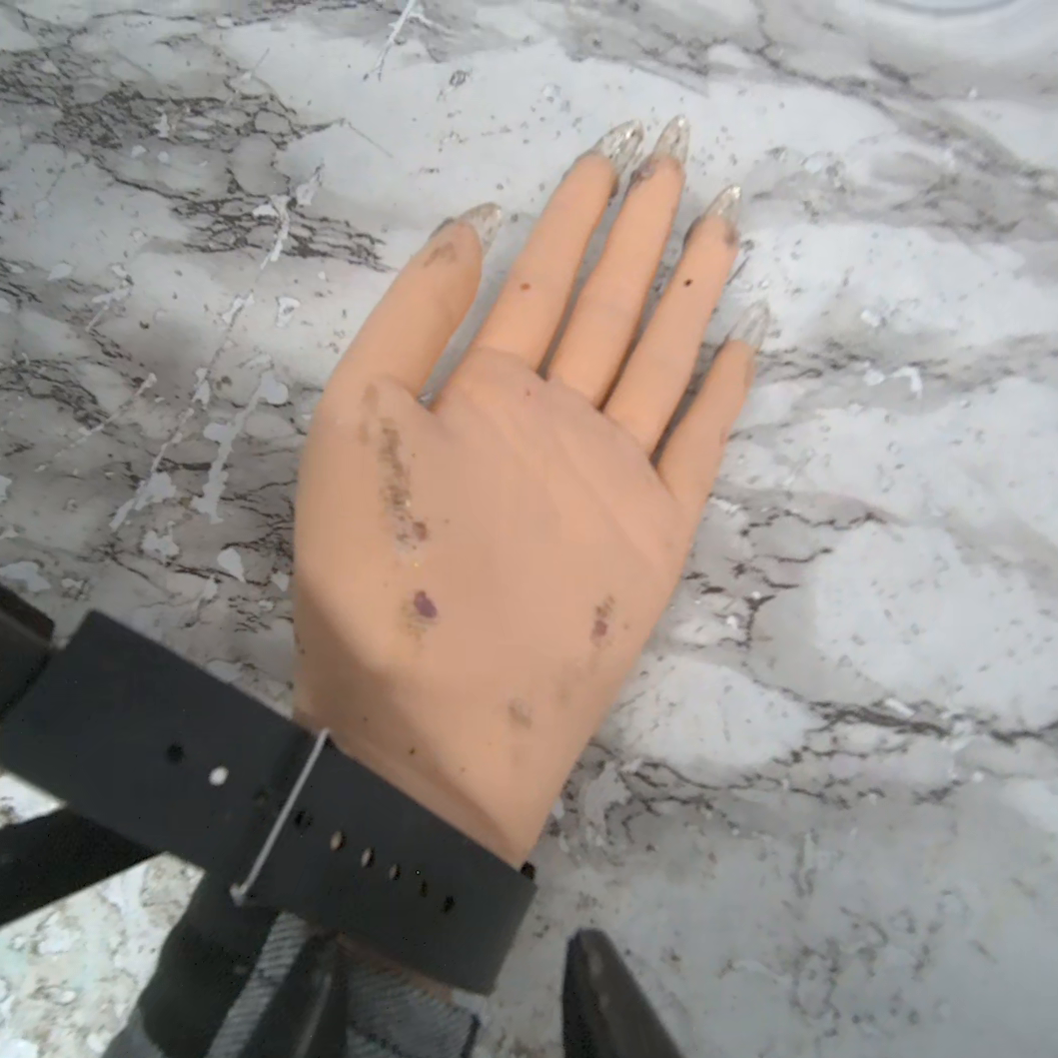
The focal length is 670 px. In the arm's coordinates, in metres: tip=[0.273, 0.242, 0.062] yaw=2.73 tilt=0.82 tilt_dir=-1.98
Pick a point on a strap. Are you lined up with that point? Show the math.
Strap: pixel (130, 734)
Going straight down, the gripper lands at: (442, 971)
Gap right in the image ≈ -0.036 m
Gap up in the image ≈ 0.027 m
Image right, in the arm's axes = (cos(yaw), sin(yaw)) = (cos(2.73), sin(2.73)) = (-0.916, 0.400)
Image up, in the arm's axes = (-sin(yaw), cos(yaw)) = (-0.400, -0.916)
Move = gap right × image right + gap up × image up = -0.036 × (-0.916, 0.400) + 0.027 × (-0.400, -0.916) = (0.022, -0.039) m
Target = tip + move = (0.273, 0.242) + (0.022, -0.039) = (0.295, 0.203) m
Length of the move = √(0.022² + (-0.039)²) = 0.045 m
Lined up (within 0.02 m)? 0.045 ≥ 0.02, so no
